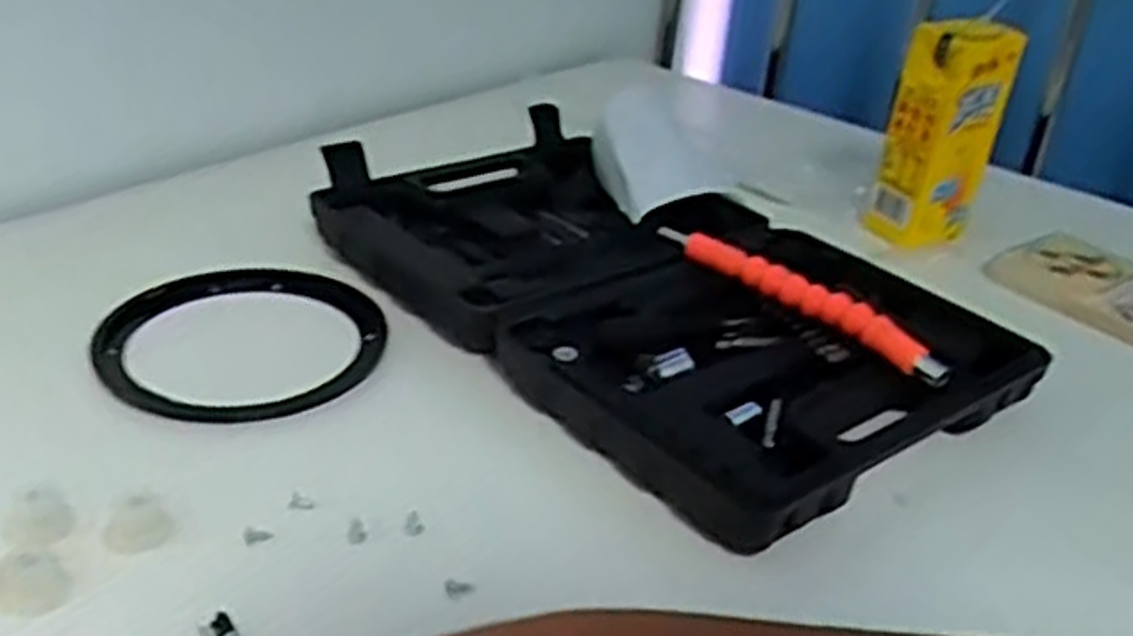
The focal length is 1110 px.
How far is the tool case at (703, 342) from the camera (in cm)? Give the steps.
Edges: (327, 145), (928, 437)
Physical size ≈ 34.7 cm
Size in pixels = sqrt((928 - 327)^2 + (437 - 145)^2) = 668 px
Depth = focal length * physical size / size in pixels = 1110 * 34.7 / 668 = 57.7 cm
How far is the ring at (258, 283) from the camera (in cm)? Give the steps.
Edges: (88, 345), (385, 345)
Physical size ≈ 14.1 cm
Size in pixels = 385 - 88 = 297 px
Depth = focal length * physical size / size in pixels = 1110 * 14.1 / 297 = 52.7 cm
